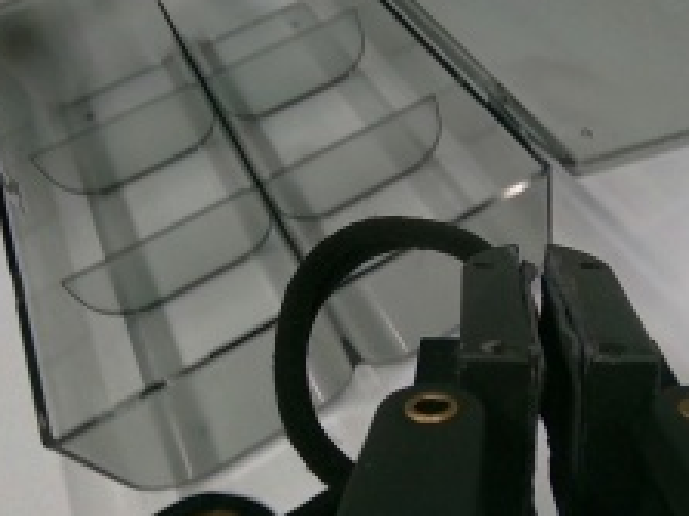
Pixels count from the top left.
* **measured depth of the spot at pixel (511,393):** 69 millimeters
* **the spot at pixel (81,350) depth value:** 189 millimeters
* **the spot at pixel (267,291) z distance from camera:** 211 millimeters
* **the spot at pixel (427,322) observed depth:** 175 millimeters
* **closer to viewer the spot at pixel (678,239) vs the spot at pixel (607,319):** the spot at pixel (607,319)
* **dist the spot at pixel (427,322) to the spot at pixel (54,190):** 158 millimeters
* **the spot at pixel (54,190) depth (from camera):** 262 millimeters
